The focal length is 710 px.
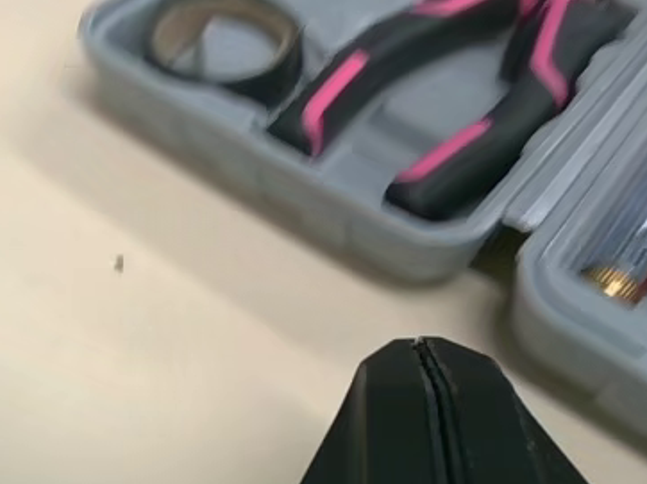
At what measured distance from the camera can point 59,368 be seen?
142 mm

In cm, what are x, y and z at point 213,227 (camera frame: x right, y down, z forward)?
(-2.5, -0.3, 16.3)

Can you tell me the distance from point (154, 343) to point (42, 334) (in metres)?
0.02

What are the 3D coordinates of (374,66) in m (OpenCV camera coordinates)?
(0.013, -0.044, 0.182)

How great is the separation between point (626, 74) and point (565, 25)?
21mm

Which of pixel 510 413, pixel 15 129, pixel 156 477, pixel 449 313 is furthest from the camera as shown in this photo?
pixel 15 129

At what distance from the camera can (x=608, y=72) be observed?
187mm

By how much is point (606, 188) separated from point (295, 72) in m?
0.08

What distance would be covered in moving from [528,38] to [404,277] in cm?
8.4

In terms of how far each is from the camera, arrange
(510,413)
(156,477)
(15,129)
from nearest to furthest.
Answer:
(510,413) → (156,477) → (15,129)

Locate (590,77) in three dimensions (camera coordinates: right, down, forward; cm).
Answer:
(7.0, -4.3, 18.6)

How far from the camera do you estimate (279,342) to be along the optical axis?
0.472 ft

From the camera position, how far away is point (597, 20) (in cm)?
19.9

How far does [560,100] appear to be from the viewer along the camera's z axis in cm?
18.2

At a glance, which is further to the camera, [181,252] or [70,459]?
[181,252]

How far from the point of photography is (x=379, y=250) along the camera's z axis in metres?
0.15

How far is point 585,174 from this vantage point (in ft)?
0.53

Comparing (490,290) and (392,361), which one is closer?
(392,361)

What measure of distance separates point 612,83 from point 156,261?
12.3 centimetres

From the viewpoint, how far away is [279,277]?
0.15 meters

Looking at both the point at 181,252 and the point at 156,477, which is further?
the point at 181,252

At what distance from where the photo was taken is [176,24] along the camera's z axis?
0.20 meters
